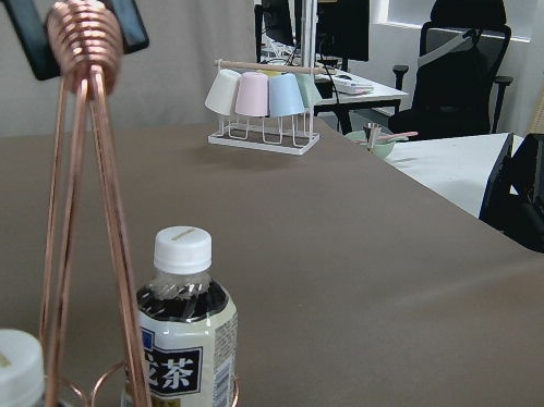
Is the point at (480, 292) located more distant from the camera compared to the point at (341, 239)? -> no
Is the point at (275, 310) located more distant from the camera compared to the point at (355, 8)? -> no
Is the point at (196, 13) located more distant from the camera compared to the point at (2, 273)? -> yes
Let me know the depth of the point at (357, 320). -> approx. 0.555 m
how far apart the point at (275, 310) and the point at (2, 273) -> approx. 0.349 m
